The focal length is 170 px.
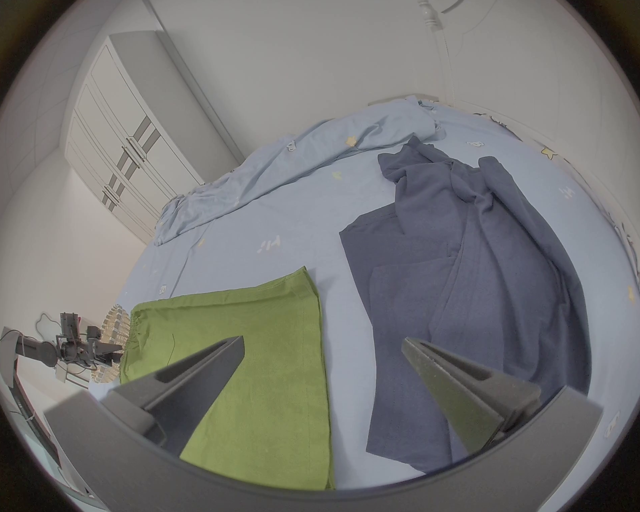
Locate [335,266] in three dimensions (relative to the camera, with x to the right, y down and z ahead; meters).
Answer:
(0.022, 0.015, 0.236)

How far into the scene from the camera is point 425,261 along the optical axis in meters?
0.179

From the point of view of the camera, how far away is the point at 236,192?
51.8 cm

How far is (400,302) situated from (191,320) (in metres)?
0.347

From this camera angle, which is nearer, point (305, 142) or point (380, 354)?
point (380, 354)

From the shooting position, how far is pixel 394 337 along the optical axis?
152 mm

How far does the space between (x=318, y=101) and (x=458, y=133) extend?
1118 millimetres

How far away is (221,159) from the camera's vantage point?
119.6 cm

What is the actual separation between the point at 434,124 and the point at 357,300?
0.516 meters

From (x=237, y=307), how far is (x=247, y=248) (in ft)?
0.447

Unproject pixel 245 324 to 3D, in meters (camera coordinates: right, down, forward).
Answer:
(-0.107, 0.099, 0.228)

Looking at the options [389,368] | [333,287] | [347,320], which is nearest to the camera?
[389,368]

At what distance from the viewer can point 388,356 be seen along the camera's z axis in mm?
144

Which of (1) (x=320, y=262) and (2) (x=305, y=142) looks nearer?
(1) (x=320, y=262)

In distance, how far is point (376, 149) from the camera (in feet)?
1.377

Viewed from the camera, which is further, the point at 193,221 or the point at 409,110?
the point at 193,221

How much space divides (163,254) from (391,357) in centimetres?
88.5

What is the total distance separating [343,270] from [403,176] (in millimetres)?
191

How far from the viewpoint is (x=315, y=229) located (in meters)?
0.299

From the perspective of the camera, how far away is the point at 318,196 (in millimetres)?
368

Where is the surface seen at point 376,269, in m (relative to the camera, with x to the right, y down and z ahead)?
(0.068, 0.016, 0.204)

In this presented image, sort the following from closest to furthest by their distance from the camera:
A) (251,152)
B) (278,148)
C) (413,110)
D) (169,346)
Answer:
(169,346)
(413,110)
(278,148)
(251,152)

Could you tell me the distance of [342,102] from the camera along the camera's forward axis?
1014 millimetres
